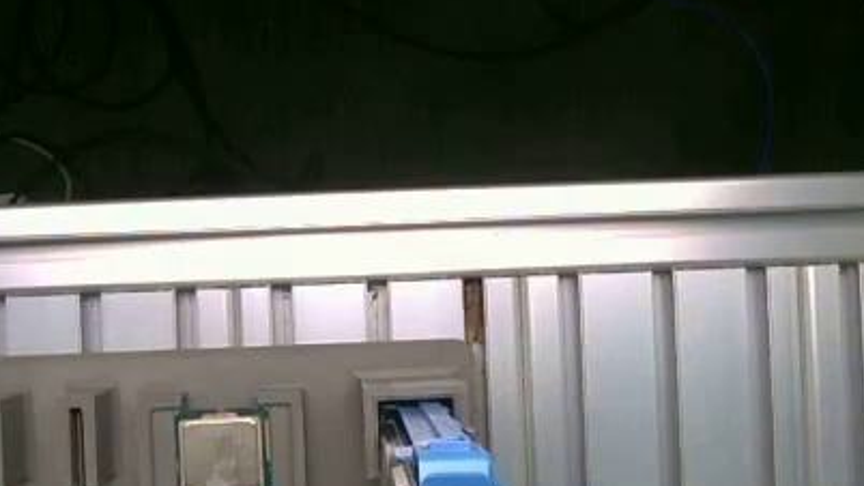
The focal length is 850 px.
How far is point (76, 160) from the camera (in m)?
1.193
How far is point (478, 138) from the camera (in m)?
1.186
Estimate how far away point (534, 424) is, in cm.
35.5
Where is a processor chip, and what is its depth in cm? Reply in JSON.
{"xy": [224, 467], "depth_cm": 33.4}
